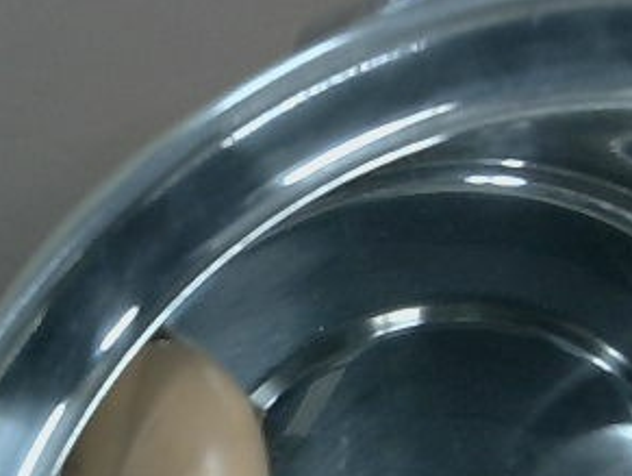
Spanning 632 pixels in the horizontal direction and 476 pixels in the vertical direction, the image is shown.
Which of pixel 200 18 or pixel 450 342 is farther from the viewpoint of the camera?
pixel 200 18

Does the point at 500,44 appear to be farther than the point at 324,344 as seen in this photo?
No

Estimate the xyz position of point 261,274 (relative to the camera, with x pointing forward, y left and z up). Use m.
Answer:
(0.223, 0.012, -0.008)

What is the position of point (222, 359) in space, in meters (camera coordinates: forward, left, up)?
(0.224, 0.021, -0.027)

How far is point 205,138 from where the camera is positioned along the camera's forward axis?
0.139m

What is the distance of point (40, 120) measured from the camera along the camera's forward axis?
0.260m

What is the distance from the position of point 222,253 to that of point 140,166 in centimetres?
2.0

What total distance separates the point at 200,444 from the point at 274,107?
0.272ft

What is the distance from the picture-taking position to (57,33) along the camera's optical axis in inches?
10.26

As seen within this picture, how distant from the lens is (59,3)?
0.261 m

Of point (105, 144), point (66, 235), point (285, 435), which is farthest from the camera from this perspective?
point (105, 144)

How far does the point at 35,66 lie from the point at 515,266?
0.429ft

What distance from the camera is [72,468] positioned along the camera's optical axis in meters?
0.186

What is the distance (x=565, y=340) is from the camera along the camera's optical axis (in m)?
0.244

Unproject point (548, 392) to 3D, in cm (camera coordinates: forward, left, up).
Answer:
(24.4, -5.4, -3.7)

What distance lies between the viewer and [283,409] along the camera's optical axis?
0.753 ft

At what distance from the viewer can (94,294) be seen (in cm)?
13.8

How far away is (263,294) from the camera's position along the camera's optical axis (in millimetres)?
224

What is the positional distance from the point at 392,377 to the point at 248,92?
0.112 metres

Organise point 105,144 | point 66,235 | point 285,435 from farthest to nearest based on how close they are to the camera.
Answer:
point 105,144
point 285,435
point 66,235

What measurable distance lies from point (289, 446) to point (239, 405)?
1.04 inches

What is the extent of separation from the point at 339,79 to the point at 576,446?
13.8 cm

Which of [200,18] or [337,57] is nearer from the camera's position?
[337,57]
